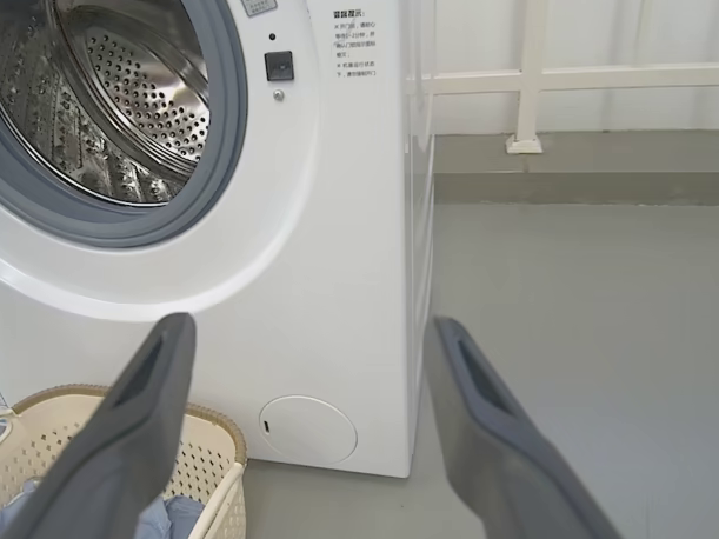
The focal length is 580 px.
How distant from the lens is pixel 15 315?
60.6 cm

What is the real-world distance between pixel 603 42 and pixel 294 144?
0.933 m

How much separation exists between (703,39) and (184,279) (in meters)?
1.082

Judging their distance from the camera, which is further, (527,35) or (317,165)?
(527,35)

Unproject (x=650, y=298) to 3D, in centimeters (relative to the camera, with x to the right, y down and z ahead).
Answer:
(42.8, 4.1, 92.2)

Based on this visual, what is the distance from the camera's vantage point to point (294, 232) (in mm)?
488

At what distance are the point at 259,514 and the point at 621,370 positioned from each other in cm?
48.7

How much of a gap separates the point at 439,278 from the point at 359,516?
0.466 meters

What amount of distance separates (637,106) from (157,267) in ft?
3.628

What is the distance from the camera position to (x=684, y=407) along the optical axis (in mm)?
730

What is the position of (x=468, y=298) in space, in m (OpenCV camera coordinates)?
(0.170, 0.044, 0.952)

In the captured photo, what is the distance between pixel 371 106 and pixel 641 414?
525mm

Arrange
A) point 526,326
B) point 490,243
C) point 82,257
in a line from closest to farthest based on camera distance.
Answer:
point 82,257
point 526,326
point 490,243

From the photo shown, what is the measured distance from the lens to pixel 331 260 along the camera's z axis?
49.7cm

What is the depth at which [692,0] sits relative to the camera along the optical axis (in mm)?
1095

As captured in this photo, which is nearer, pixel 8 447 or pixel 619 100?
pixel 8 447

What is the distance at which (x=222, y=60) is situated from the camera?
16.86 inches

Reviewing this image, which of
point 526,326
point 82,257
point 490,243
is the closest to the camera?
point 82,257

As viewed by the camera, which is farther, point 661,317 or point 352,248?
point 661,317

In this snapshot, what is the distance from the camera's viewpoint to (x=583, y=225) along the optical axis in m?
1.134

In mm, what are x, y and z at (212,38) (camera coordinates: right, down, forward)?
(-109, -173, 418)

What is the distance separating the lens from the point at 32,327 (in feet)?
1.998

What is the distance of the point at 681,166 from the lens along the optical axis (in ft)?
3.812
